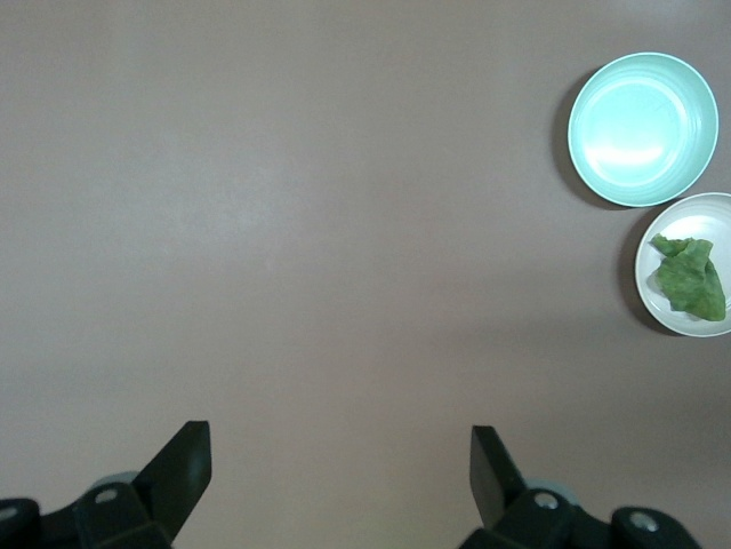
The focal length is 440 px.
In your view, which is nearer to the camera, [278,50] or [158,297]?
[278,50]

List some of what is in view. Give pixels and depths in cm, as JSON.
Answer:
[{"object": "lettuce", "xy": [690, 277], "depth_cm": 60.0}]

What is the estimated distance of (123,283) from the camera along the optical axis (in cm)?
63.4

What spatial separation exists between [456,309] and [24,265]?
0.62m

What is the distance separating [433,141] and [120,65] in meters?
0.44

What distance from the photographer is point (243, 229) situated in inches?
24.59

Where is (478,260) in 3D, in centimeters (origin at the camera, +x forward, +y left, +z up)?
(62.7, -15.4, 2.7)

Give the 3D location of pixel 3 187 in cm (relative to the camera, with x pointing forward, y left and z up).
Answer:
(62.0, 51.5, 13.0)

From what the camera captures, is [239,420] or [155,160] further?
[239,420]

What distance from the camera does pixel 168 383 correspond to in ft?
2.13

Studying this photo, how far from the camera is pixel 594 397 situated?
647 mm

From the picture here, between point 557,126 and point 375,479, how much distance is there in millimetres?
573

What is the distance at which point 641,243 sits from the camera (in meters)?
0.60

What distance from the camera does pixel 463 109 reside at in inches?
23.82

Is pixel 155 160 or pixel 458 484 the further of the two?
pixel 458 484

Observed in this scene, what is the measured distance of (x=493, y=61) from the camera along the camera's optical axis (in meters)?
0.60

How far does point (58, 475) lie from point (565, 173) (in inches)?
34.21

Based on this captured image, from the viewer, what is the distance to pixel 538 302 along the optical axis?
24.92 inches
